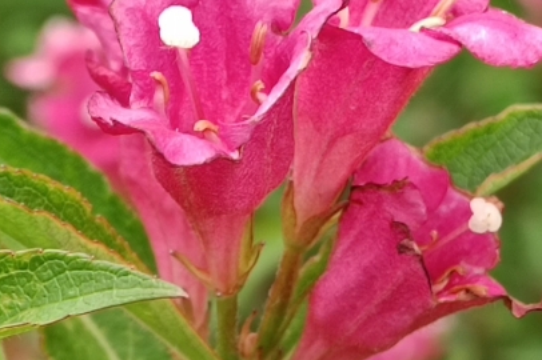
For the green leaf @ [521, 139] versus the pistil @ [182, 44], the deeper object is the green leaf.
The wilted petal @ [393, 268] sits 6 inches from the camera.
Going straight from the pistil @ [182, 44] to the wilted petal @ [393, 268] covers 1 inch.
